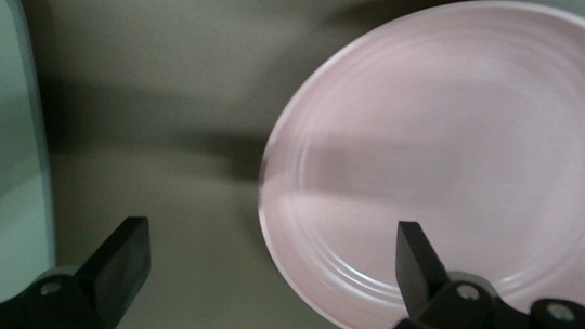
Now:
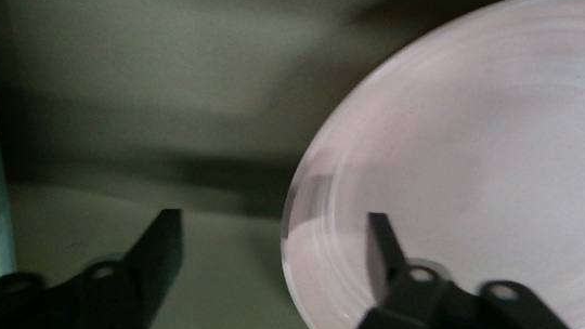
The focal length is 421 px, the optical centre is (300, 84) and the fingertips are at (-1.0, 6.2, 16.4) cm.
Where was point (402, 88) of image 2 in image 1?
[346, 79]
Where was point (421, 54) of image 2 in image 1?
[357, 54]
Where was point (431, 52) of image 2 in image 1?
[365, 52]
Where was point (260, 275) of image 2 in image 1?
[245, 230]
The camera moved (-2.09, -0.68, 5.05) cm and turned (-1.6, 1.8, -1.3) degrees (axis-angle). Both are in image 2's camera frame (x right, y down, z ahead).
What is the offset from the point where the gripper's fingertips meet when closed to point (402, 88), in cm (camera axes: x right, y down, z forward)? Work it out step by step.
Match in image 1: (346, 79)
Lens distortion: small
Corrected for the turn = (346, 79) rotated by (1.6, -1.8, 1.3) degrees = (333, 68)
Parallax in x = 333 - 402 = -69 px
Pixels from centre = 333 - 300 = 33 px
Depth = (focal length * move right - pixels from centre * move ahead) / parallax = (421 * (-2.09) - 33 * 5.05) / (-69) = (-879.89 - 166.65) / (-69) = -1046.54 / (-69) = 15.2 cm
Right of the camera = (x - centre x) * depth / focal length = (402 - 300) * 15.2 / 421 = 3.7 cm
Down from the camera = (y - centre y) * depth / focal length = (88 - 84) * 15.2 / 421 = 0.1 cm
Offset = (right, down, depth) - fingertips = (3.7, 0.1, 15.2) - (-1.0, 6.2, 16.4) = (4.7, -6.1, -1.2) cm
Between the fingers? no
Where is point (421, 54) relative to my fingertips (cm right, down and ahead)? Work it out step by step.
Match in image 1: (357, 54)
Lens distortion: small
Corrected for the turn = (357, 54) rotated by (1.6, -1.8, 1.3) degrees = (344, 43)
Parallax in x = 344 - 421 = -77 px
Pixels from centre = 344 - 300 = 44 px
Depth = (focal length * move right - pixels from centre * move ahead) / parallax = (421 * (-2.09) - 44 * 5.05) / (-77) = (-879.89 - 222.2) / (-77) = -1102.09 / (-77) = 14.3 cm
Right of the camera = (x - centre x) * depth / focal length = (421 - 300) * 14.3 / 421 = 4.1 cm
Down from the camera = (y - centre y) * depth / focal length = (54 - 84) * 14.3 / 421 = -1.0 cm
Offset = (right, down, depth) - fingertips = (4.1, -1.0, 14.3) - (-1.0, 6.2, 16.4) = (5.1, -7.2, -2.1) cm
Between the fingers? no
